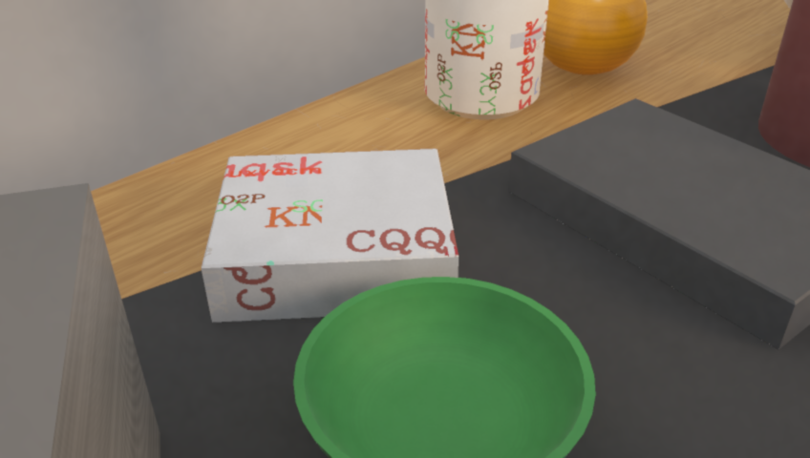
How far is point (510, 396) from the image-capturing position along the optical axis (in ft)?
0.793

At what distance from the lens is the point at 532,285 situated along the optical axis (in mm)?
293

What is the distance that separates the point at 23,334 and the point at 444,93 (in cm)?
29.2

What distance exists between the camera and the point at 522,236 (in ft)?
1.050

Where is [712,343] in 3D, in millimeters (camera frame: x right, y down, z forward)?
(107, 40, 267)

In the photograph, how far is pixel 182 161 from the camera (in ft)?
1.232

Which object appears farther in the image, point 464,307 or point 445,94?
point 445,94

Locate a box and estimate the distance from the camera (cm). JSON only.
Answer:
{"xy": [682, 210], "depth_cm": 29.6}

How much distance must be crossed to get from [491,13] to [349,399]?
214 millimetres

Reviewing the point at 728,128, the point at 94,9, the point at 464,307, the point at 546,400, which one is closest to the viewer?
the point at 546,400

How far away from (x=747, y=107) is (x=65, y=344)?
15.03 inches

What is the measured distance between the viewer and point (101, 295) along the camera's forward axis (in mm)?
179

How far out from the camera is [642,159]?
1.077 feet

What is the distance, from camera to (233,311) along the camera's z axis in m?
0.274

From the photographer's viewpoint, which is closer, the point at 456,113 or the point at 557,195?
the point at 557,195

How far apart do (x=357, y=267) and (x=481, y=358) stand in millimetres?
53

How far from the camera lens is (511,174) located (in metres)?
0.341

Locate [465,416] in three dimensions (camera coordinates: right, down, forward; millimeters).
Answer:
(19, 57, 236)
